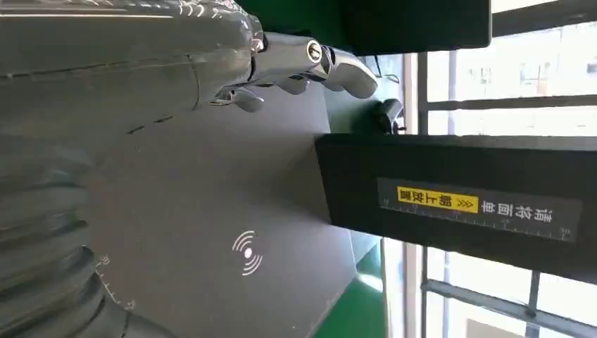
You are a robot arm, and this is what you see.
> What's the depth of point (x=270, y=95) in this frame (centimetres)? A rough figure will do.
18 centimetres.
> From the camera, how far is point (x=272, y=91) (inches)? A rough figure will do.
7 inches.
